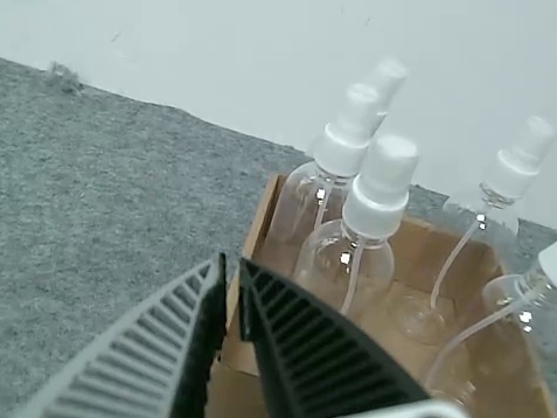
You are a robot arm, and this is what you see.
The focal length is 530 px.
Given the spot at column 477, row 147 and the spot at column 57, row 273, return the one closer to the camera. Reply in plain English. the spot at column 57, row 273
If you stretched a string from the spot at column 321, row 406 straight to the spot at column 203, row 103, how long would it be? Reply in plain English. ~43cm
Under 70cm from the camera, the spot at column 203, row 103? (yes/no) yes
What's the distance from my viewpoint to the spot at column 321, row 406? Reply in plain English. Around 9cm.
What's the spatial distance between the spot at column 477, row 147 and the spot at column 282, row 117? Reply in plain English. That's roughly 18cm.
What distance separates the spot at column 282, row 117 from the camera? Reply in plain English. Depth: 48cm.
